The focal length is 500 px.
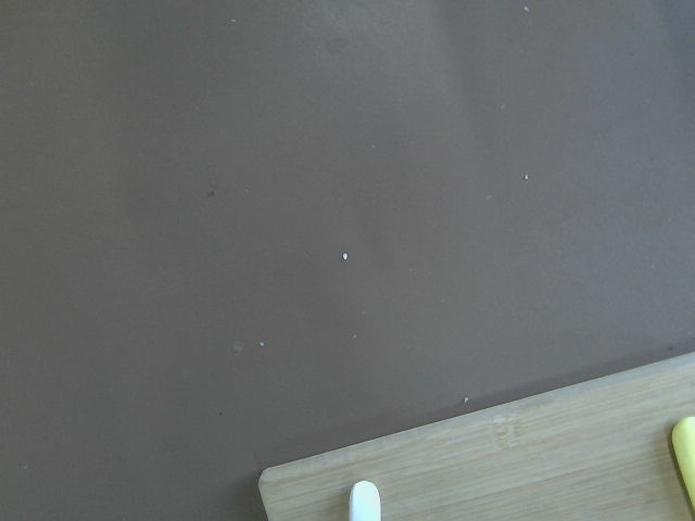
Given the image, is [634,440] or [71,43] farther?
[71,43]

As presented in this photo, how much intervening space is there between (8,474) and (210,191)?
217mm

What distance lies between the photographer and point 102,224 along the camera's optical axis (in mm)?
302

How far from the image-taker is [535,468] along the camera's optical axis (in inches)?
10.97

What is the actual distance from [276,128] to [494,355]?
7.30 inches

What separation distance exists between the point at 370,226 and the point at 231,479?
174 mm

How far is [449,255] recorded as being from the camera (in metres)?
0.29

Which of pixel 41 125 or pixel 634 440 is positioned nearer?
pixel 634 440

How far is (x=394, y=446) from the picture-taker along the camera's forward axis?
0.926ft

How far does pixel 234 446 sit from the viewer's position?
0.30 m

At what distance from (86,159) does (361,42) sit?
178 mm

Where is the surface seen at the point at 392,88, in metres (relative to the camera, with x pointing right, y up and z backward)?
(0.025, 0.099, -0.293)

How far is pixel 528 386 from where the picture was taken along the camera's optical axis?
0.967 feet

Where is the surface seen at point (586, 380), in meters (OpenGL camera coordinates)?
(0.139, -0.071, -0.293)

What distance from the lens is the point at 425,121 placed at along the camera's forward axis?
293 mm

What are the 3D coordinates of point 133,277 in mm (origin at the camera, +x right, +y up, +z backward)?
(-130, -11, -303)

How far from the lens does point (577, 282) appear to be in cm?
29.2

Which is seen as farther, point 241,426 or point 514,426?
point 241,426

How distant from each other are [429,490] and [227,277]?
168 mm

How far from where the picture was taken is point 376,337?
29.8cm

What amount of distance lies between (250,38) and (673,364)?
30.5cm
